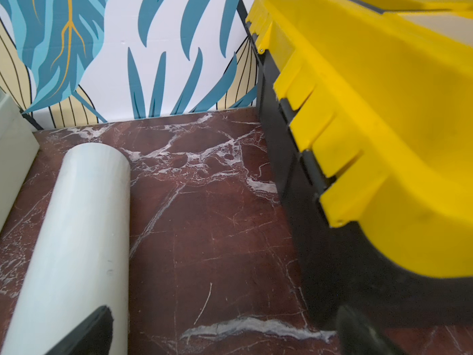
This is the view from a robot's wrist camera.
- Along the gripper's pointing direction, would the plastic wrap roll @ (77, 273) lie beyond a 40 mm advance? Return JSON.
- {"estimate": true}
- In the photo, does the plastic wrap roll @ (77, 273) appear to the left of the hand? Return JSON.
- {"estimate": true}
